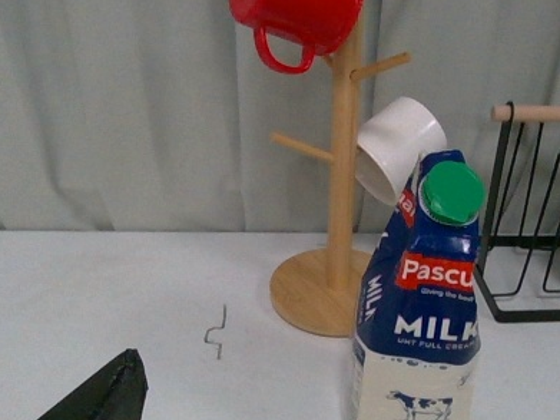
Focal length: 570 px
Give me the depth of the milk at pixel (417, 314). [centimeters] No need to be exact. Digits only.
29

